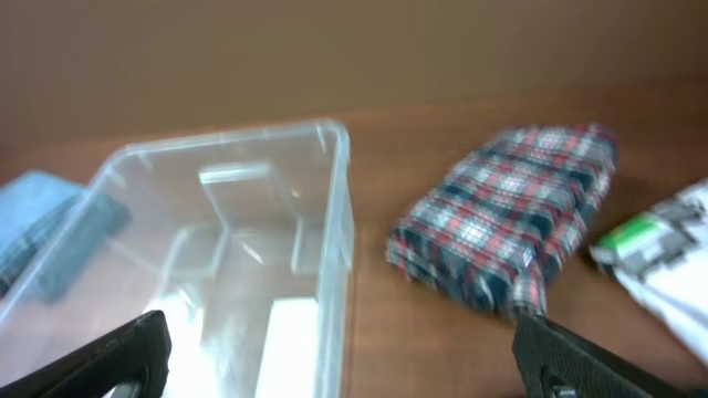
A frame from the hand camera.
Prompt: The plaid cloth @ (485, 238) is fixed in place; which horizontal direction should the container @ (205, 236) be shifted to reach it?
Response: right

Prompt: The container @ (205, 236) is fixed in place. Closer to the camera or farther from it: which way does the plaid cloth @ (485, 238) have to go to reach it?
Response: farther

